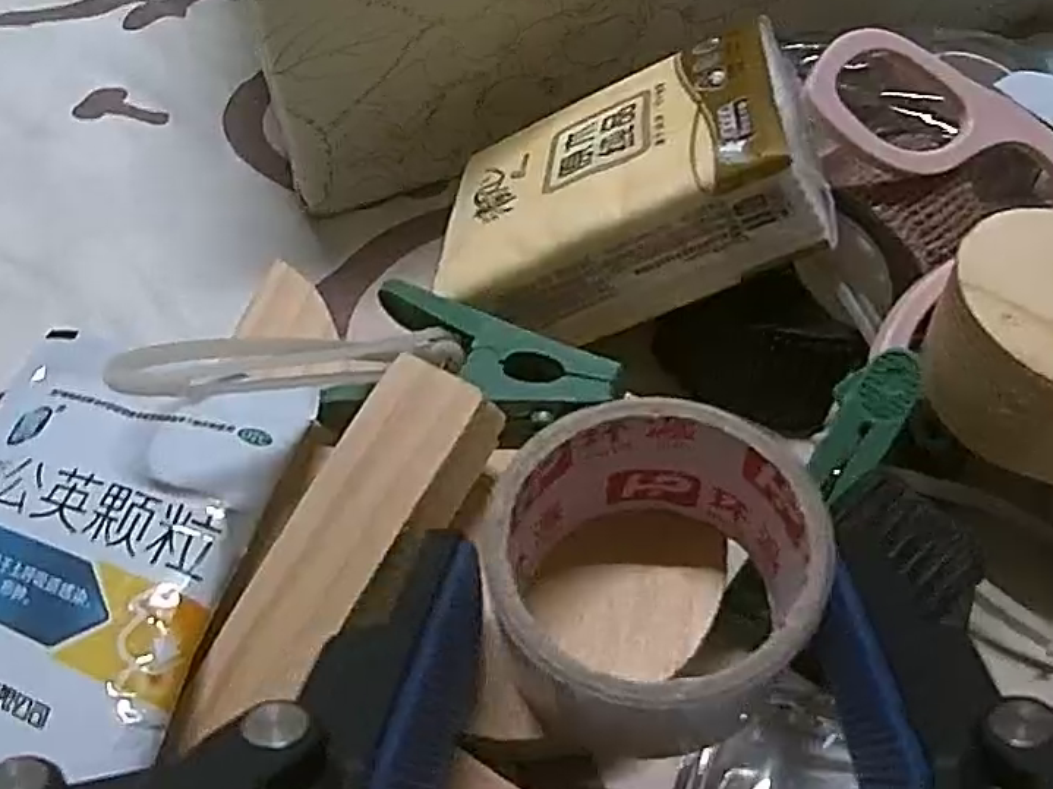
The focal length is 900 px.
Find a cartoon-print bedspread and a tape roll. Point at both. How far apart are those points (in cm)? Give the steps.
Cartoon-print bedspread: pixel (90, 151), depth ≈ 22.1 cm
Tape roll: pixel (627, 455), depth ≈ 13.0 cm
Offset across the image ≈ 17.1 cm
Depth offset = 22.1 - 13.0 = 9.1 cm
Straight-line distance = sqrt(offset across the image^2 + depth offset^2) = sqrt(17.1^2 + 9.1^2) = 19.4 cm
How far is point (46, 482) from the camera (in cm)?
12.2
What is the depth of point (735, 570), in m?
0.13
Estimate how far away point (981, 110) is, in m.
0.17
